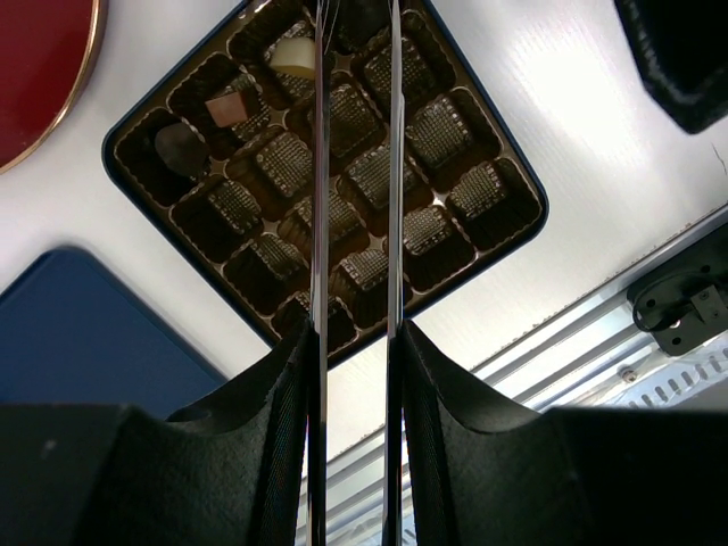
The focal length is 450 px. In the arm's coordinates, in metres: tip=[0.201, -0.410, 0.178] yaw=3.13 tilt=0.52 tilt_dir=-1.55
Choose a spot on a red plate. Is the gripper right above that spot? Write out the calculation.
Red plate: pixel (49, 39)
Spot straight below the gripper: (360, 234)
Error right in the image ≈ -0.183 m
Error up in the image ≈ 0.107 m
Image right, in the arm's axes = (cos(yaw), sin(yaw)) = (cos(3.13), sin(3.13)) = (-1.000, 0.012)
Image up, in the arm's axes = (-sin(yaw), cos(yaw)) = (-0.012, -1.000)
Move = error right × image right + error up × image up = -0.183 × (-1.000, 0.012) + 0.107 × (-0.012, -1.000) = (0.182, -0.109) m
New position = tip + move = (0.201, -0.410) + (0.182, -0.109) = (0.383, -0.519) m
Length of the move = √(0.182² + (-0.109)²) = 0.212 m
Lined up (within 0.02 m)? 0.212 ≥ 0.02, so no
